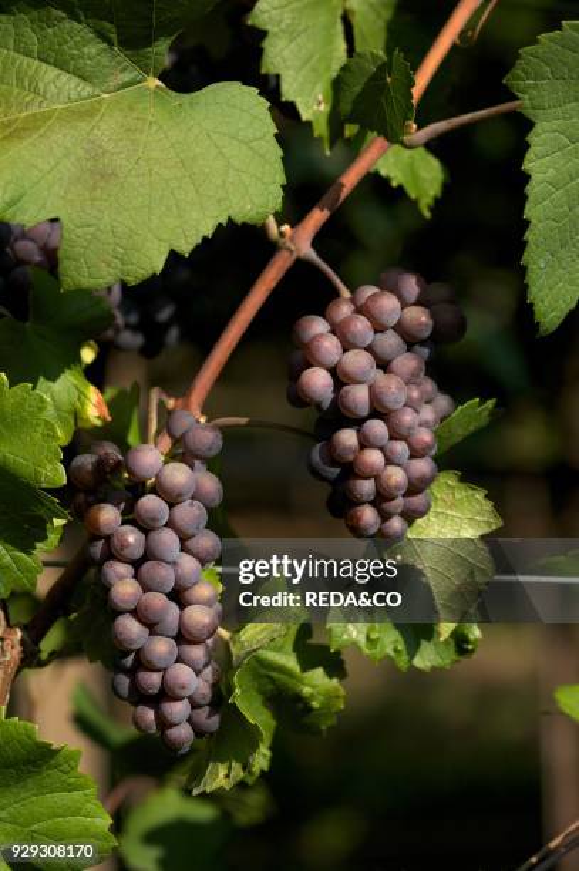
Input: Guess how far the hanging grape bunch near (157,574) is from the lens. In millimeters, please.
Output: Its depth is about 752 mm.
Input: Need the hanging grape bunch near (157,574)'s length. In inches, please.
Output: Roughly 4.3 in.
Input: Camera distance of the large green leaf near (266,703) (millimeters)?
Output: It's about 846 mm away.
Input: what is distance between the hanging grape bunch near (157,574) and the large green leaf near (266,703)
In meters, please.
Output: They're about 0.116 m apart.
